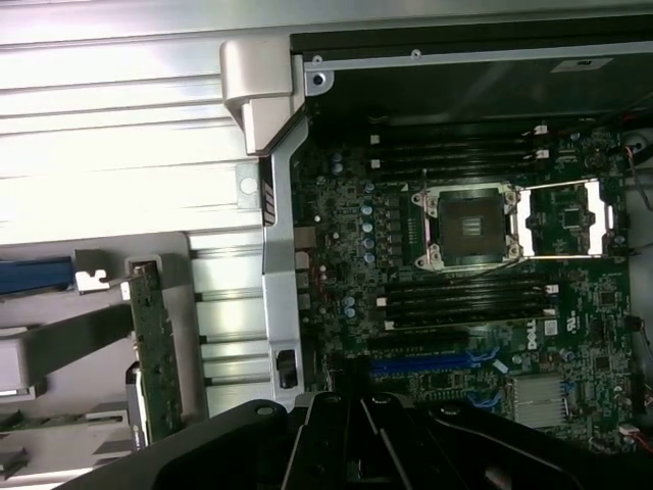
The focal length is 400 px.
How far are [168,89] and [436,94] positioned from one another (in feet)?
0.779

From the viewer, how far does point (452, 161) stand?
35.0cm

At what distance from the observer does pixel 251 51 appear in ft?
0.653

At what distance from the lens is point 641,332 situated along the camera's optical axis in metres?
0.331

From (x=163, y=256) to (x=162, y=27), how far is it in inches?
8.29

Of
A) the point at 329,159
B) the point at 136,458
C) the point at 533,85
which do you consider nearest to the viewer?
the point at 136,458

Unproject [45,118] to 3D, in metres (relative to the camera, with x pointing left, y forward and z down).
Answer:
(0.257, 0.364, -0.120)

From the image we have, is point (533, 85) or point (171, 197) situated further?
point (171, 197)

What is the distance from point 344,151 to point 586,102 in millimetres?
197

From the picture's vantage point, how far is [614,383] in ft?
1.179

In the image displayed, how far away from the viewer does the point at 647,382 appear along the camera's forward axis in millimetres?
360

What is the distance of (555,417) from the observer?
35.4 cm

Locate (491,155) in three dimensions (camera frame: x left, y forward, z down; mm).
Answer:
(-145, 349, -82)

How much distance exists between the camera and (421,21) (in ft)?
1.178

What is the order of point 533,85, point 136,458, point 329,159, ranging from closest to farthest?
point 136,458 → point 533,85 → point 329,159

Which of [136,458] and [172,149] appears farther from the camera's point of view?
[172,149]

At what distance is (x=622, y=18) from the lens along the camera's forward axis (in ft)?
0.667

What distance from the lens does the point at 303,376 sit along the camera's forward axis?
0.676ft

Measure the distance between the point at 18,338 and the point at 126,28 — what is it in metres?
0.286

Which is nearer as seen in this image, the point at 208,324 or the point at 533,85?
the point at 533,85

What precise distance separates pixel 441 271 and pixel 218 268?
200mm

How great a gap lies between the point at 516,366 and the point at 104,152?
1.380ft

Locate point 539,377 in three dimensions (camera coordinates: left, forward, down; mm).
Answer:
(-188, 351, 112)
